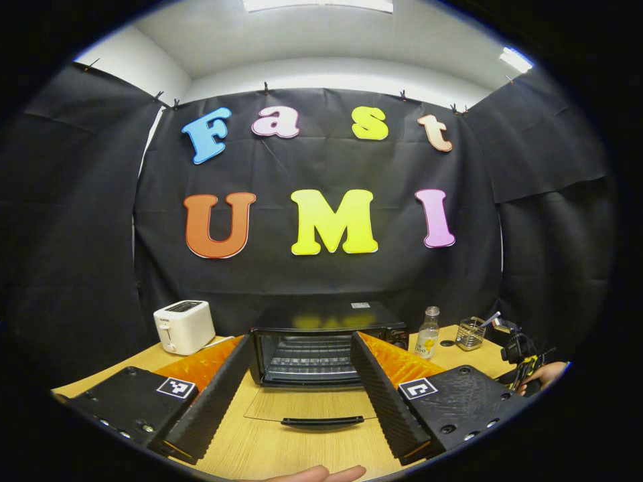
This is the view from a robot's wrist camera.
range to the white toaster @ <185, 326> - 45.3 cm
pixel <380, 98> camera distance - 91.8 cm
nearer the camera, pixel <459, 289> or pixel <216, 369> - Pixel <216, 369>
range to pixel <209, 171> - 79.0 cm
